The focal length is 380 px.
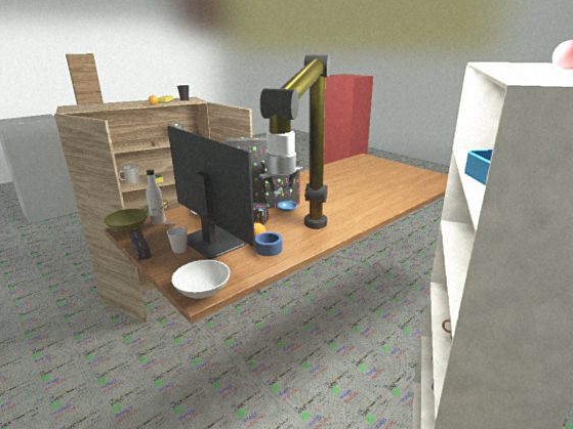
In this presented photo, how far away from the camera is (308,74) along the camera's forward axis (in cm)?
112.1

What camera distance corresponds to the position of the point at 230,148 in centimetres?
119.8

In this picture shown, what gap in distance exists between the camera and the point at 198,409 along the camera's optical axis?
189.5 cm

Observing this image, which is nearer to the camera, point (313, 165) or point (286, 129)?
point (286, 129)

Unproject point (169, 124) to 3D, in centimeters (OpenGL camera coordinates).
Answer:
(-82.3, 63.7, -269.6)

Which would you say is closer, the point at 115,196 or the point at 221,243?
the point at 221,243

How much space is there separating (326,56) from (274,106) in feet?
1.567

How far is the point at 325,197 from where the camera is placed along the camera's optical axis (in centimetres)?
152.9

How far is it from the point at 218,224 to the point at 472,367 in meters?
0.911

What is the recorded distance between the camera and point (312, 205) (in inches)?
60.78

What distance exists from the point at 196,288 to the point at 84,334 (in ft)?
5.264

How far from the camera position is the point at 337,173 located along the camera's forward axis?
2.206 meters

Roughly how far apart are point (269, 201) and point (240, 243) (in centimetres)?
35.5

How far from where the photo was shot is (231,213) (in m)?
1.310

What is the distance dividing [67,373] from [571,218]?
7.816 ft

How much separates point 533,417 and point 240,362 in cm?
150.2

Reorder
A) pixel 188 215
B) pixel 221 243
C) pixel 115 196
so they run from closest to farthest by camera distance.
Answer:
pixel 221 243
pixel 188 215
pixel 115 196

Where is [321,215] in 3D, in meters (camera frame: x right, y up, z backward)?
(0.144, -0.003, -1.568)

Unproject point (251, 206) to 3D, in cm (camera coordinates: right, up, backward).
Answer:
(-10.9, 2.7, -120.4)

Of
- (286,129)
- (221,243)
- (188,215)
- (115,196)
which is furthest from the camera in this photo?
(115,196)

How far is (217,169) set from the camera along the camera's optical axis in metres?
1.291

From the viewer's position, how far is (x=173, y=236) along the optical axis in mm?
1364
